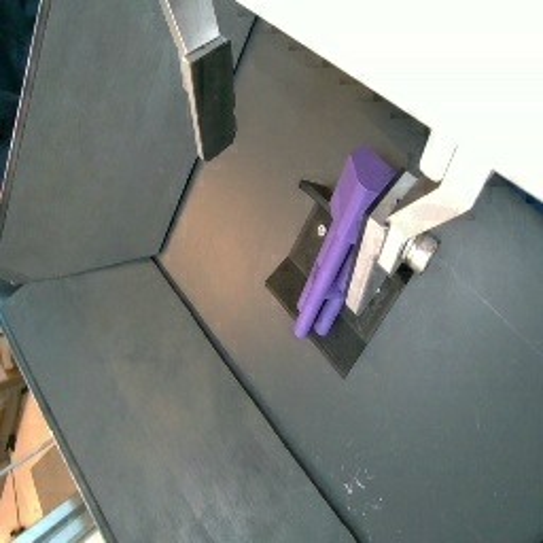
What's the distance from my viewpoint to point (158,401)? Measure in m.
0.440 m.

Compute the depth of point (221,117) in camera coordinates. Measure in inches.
5.9 in.

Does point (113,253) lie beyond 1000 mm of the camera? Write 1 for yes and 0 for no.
0

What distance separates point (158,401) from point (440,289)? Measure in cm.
35.7 cm.

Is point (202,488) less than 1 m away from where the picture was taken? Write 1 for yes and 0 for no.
1

